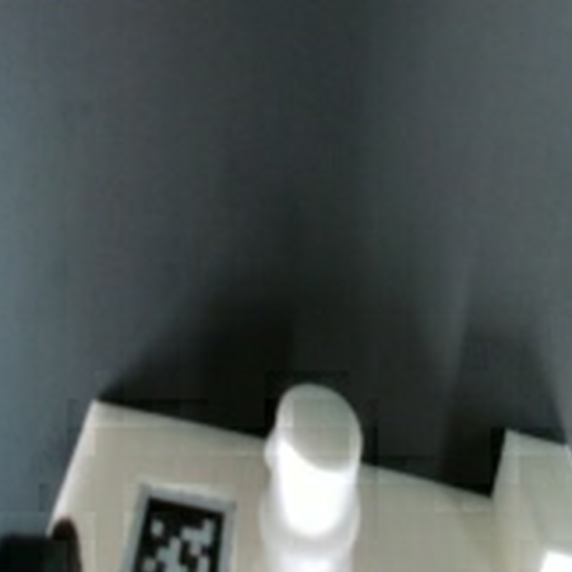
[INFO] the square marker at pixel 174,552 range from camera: 0.14 m.
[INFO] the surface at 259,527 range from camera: 0.15 m.
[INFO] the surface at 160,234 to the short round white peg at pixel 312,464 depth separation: 0.03 m.
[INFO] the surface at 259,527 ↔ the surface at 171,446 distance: 0.03 m.
